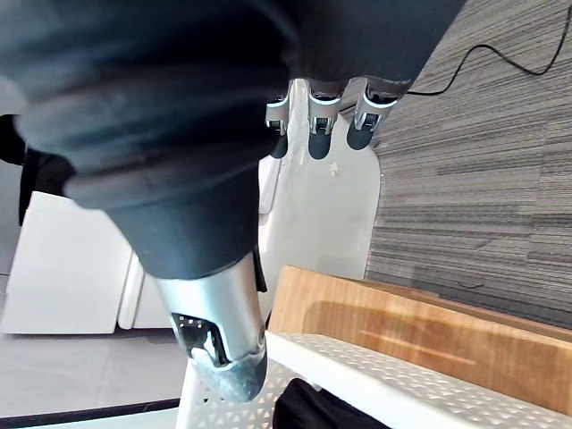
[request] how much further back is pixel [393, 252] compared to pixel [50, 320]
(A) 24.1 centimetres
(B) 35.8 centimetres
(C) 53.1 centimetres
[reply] (B)
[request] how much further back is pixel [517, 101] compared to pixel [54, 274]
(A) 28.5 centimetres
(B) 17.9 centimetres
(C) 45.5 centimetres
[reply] (B)
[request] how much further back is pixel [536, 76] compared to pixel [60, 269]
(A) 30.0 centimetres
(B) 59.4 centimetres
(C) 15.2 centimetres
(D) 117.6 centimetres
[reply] (C)
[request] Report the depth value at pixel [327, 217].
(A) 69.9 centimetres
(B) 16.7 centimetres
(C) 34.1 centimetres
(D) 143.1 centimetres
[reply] (A)
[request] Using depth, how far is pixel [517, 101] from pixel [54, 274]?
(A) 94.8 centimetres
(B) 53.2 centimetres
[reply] (A)
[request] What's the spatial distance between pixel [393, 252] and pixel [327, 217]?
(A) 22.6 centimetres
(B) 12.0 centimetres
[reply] (A)
